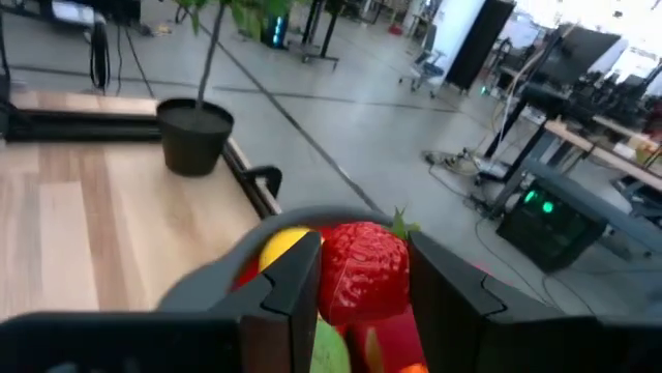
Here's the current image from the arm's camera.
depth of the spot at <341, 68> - 502 cm
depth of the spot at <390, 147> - 325 cm
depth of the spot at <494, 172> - 316 cm
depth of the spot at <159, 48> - 333 cm
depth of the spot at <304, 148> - 266 cm
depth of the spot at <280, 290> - 7 cm
